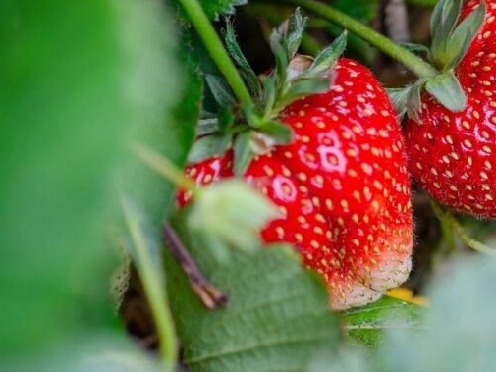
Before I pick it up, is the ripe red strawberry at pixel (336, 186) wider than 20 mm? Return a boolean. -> true
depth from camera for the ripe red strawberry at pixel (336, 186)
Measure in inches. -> 9.2 in
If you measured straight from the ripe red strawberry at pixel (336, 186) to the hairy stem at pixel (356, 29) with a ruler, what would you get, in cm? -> 3.7 cm
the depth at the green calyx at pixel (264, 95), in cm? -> 23.5 cm
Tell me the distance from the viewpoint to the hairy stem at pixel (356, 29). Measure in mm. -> 261 mm
